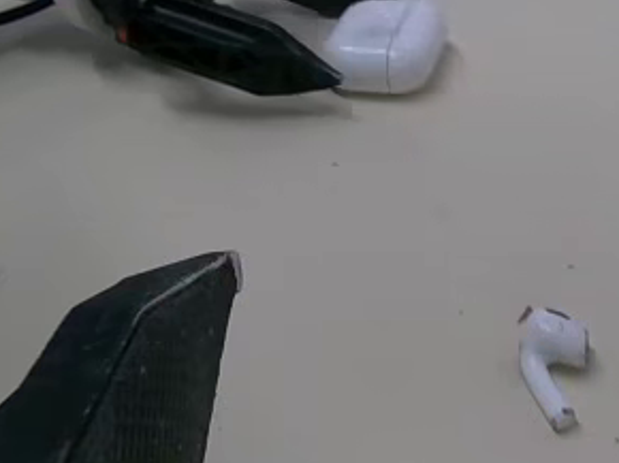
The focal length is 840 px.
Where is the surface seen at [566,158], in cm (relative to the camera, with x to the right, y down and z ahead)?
(8.8, -2.5, 27.6)

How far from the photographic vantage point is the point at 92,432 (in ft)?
0.23

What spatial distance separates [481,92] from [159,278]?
0.24 metres

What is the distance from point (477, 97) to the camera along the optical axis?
312 mm

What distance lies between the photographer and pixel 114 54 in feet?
1.21

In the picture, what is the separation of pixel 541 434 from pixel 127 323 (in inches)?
5.58

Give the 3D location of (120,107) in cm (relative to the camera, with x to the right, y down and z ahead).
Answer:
(-7.1, -4.8, 33.7)

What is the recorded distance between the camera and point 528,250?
9.60 inches

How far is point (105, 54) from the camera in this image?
0.37 m

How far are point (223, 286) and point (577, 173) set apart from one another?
0.636ft

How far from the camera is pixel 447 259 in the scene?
0.25 m

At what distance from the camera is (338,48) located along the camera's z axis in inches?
12.27

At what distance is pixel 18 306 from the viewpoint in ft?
0.87

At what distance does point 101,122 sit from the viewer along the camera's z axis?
13.03 inches

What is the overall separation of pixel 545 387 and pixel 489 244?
0.201ft

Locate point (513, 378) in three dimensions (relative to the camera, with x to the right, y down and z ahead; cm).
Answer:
(5.2, 3.8, 20.9)
